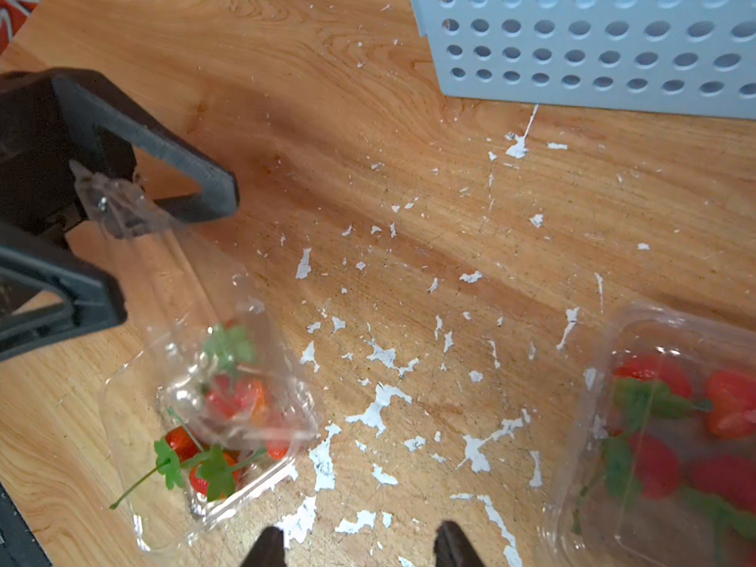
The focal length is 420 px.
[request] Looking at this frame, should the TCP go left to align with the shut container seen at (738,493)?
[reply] no
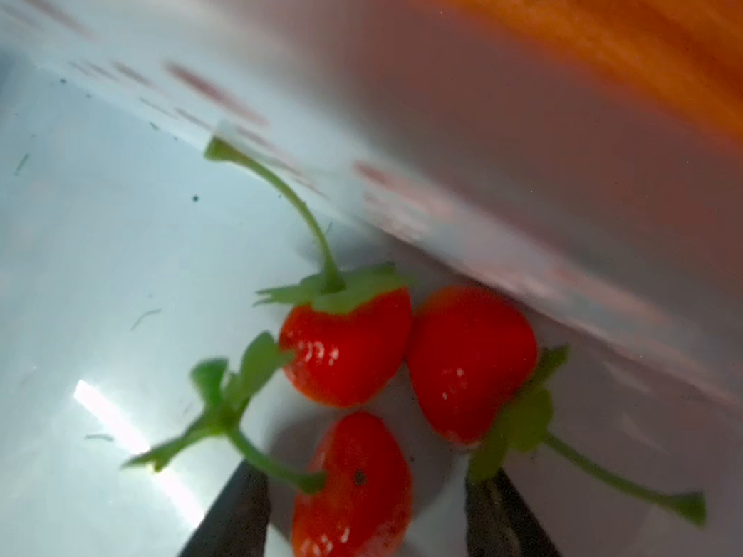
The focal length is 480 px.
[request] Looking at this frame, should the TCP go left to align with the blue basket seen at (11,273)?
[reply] yes
